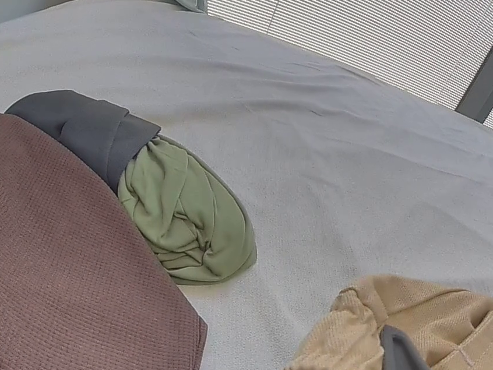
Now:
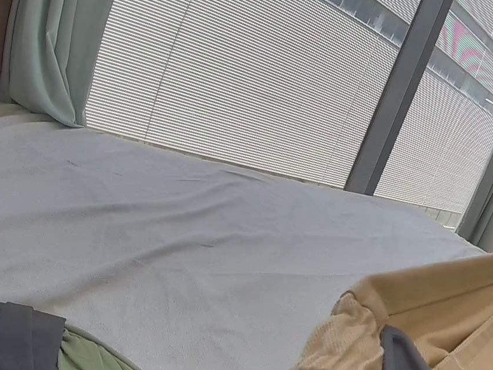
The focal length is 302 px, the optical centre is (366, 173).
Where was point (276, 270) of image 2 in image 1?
[382, 149]
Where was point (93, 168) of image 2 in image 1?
[211, 39]
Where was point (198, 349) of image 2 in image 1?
[290, 189]
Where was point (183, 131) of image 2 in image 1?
[301, 27]
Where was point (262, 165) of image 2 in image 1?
[375, 72]
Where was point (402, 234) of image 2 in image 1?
out of view
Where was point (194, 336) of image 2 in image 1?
[289, 177]
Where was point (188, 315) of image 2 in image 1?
[287, 159]
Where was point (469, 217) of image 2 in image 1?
out of view
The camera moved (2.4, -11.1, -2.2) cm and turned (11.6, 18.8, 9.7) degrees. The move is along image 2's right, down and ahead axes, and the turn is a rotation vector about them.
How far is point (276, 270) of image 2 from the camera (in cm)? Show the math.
Same point in image 1: (382, 149)
Lens distortion: too large to triangulate
Estimated depth ~ 56.2 cm
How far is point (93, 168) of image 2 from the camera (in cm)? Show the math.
Same point in image 1: (211, 39)
Lens distortion: too large to triangulate
Estimated depth ~ 56.9 cm
